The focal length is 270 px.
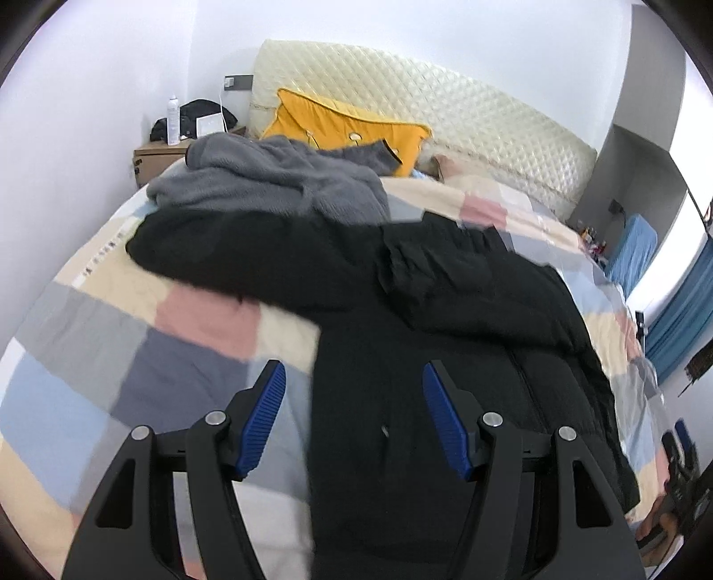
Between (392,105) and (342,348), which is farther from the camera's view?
(392,105)

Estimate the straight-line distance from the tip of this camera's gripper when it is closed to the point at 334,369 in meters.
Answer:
0.19

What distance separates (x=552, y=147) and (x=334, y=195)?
3.937 ft

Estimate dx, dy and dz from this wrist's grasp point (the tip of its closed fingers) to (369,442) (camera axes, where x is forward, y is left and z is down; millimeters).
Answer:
(103, -15, 105)

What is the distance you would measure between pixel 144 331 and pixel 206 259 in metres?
0.15

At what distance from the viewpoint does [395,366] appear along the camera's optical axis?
0.32 meters

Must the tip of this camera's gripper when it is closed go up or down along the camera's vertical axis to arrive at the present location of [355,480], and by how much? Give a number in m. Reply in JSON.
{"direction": "down", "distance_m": 0.128}

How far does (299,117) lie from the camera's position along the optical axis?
91.0 cm

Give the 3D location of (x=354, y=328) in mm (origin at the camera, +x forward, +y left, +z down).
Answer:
(358, -1, 44)

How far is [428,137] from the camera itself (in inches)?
37.77

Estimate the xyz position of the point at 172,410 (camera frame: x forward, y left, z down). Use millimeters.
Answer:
(253, 215, 137)

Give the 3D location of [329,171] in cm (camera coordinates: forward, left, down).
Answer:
(64.0, 6.1, -30.8)

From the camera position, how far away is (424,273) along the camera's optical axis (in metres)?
0.39

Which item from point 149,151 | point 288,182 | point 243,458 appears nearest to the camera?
point 243,458

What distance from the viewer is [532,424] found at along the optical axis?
0.831 feet

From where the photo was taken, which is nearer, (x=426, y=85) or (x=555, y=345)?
(x=555, y=345)

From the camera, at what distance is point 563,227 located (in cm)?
89.1

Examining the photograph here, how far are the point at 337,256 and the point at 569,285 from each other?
27.95 inches

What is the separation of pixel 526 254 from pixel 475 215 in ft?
0.66

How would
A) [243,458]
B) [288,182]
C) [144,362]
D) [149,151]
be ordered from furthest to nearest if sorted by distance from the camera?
[149,151]
[288,182]
[144,362]
[243,458]

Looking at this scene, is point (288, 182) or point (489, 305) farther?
point (288, 182)

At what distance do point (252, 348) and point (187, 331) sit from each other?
0.342 ft

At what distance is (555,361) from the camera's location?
1.150 ft

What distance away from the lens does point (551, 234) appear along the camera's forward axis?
835 mm

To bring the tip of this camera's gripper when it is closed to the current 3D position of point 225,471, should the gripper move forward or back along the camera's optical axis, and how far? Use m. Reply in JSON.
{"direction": "back", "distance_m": 0.073}

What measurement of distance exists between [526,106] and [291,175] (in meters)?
1.13

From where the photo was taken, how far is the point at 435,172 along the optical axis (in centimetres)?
107.3
